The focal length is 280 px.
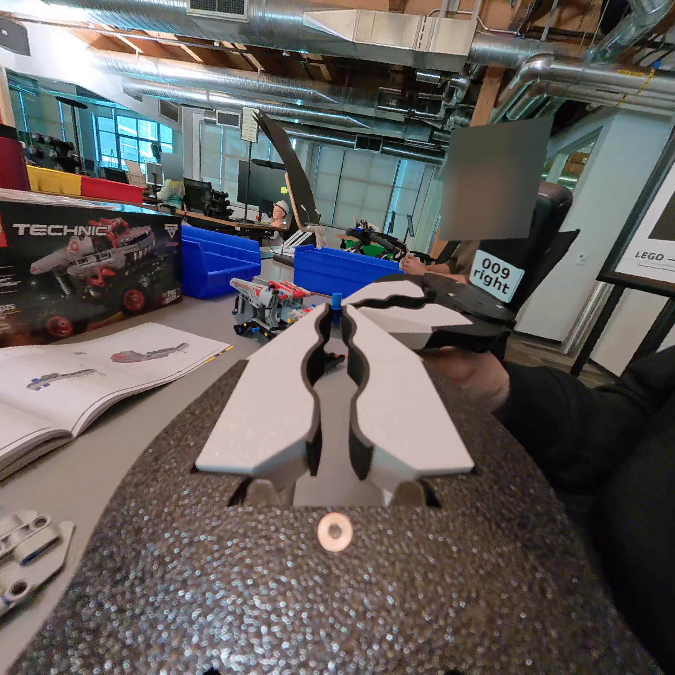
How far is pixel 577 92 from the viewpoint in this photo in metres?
2.741

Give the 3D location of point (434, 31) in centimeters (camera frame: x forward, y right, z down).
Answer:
(276.0, 94.4, -298.3)

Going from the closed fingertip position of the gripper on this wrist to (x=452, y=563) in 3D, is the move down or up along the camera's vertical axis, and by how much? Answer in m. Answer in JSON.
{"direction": "down", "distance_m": 0.051}

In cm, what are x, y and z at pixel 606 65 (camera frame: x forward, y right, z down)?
(250.5, 238.0, -240.2)

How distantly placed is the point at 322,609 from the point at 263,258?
3.751 ft

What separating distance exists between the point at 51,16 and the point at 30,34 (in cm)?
201.3

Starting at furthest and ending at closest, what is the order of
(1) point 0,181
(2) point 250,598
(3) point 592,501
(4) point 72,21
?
(4) point 72,21 → (1) point 0,181 → (3) point 592,501 → (2) point 250,598

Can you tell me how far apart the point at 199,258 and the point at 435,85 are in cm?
542.4

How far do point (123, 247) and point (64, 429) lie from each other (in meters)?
0.256

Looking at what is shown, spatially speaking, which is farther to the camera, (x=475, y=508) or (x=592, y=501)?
(x=592, y=501)

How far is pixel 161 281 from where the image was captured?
438 mm

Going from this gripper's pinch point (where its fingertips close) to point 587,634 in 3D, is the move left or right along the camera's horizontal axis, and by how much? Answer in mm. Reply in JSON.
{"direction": "right", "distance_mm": 35}

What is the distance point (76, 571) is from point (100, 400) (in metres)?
0.119

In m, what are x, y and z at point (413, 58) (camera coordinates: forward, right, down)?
(2.947, 0.796, -2.899)

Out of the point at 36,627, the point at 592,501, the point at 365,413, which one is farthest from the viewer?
the point at 592,501

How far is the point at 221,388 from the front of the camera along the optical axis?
85 millimetres

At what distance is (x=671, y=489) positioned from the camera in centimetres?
17.8

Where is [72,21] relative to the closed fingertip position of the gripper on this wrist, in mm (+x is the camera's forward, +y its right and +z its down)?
(3480, -3393, -4037)

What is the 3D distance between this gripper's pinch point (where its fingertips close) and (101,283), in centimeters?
34.7

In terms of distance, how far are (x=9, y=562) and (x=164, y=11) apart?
497.2 cm

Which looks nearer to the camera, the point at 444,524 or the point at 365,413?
the point at 444,524

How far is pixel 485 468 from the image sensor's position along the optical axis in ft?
0.211

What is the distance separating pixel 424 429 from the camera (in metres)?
0.073

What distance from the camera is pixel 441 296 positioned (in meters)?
0.214

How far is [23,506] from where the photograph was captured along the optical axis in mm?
157

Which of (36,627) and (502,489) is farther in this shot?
(36,627)

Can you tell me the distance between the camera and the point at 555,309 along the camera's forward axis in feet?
11.637
